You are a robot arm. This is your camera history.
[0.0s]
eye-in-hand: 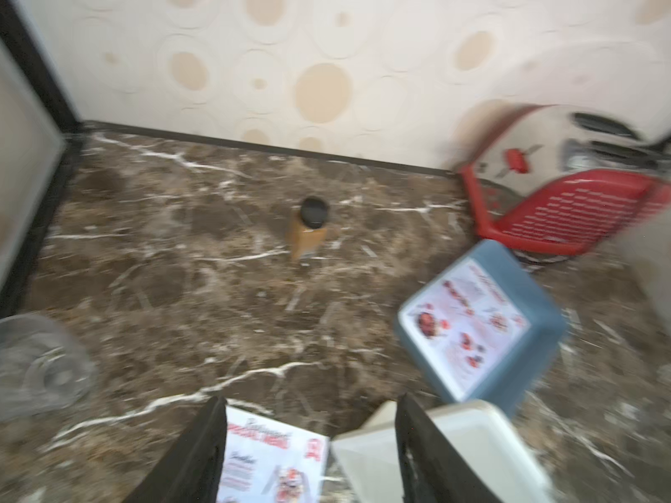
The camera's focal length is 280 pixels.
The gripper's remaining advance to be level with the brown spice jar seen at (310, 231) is 28.4 cm.
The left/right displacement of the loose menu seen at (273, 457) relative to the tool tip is 4.4 cm left.
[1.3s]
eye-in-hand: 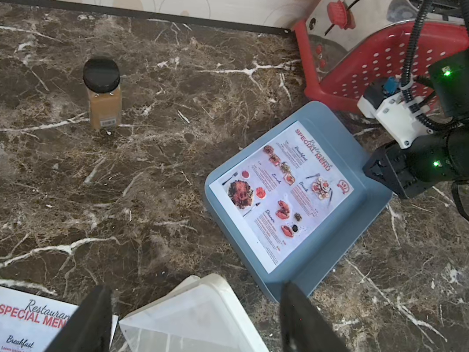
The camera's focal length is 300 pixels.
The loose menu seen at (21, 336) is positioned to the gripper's left.
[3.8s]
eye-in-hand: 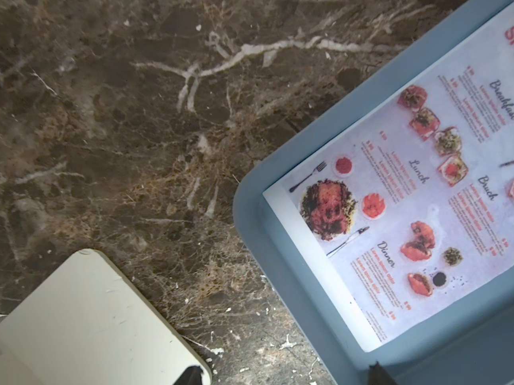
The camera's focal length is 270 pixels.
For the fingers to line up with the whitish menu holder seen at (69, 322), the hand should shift 16.3 cm left.
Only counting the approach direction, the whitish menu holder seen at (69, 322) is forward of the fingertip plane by 9.0 cm.
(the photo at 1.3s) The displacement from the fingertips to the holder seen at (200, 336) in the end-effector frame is 0.5 cm right, 12.8 cm down and 6.5 cm forward.
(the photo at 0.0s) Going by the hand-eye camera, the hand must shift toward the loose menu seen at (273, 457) down.
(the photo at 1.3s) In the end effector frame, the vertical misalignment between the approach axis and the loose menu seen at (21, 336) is 23.9 cm down.
